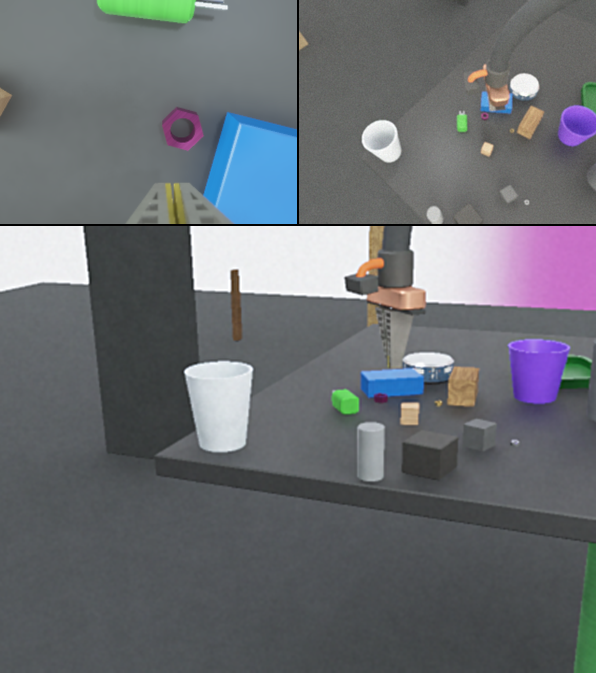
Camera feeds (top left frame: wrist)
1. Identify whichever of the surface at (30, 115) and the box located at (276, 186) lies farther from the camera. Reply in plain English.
Of the surface at (30, 115) and the box located at (276, 186), the one sitting further away is the surface at (30, 115).
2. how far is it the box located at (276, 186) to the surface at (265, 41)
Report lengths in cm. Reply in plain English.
The actual distance between the box located at (276, 186) and the surface at (265, 41) is close to 7.3cm.
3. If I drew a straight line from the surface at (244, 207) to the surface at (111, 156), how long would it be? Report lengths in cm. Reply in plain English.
Measured point to point, the surface at (244, 207) and the surface at (111, 156) are 7.5cm apart.
